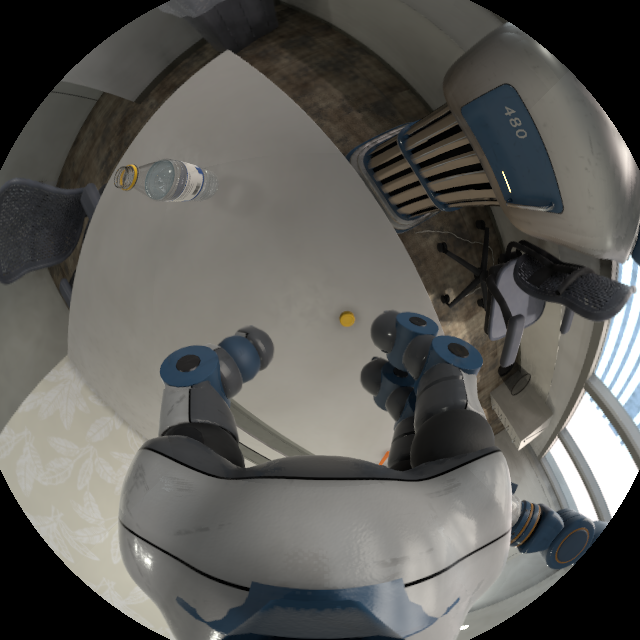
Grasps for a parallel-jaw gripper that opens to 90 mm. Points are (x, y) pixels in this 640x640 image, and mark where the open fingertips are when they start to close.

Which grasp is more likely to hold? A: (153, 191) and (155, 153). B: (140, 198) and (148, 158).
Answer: B

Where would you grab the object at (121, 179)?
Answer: [[134, 198], [144, 157]]

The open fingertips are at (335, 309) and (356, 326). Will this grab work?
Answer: Yes

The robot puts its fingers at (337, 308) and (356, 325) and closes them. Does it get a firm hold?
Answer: Yes

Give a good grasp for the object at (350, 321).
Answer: [[334, 320], [359, 314]]

